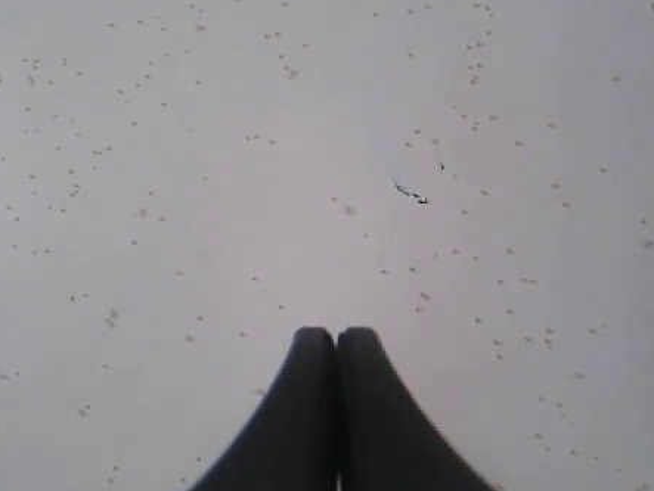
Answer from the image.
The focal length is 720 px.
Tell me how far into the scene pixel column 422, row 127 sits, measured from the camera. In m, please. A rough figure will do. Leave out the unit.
0.29

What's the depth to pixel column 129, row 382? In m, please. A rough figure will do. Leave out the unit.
0.33

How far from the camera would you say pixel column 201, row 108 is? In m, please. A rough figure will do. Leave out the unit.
0.32

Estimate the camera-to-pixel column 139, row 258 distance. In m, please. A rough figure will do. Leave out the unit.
0.33

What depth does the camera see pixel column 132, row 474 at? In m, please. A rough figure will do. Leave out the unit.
0.33

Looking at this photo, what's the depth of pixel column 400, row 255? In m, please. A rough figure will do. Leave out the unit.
0.30

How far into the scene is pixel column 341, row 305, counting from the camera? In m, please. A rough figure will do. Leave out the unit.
0.30

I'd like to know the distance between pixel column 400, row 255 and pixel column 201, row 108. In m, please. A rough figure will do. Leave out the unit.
0.11

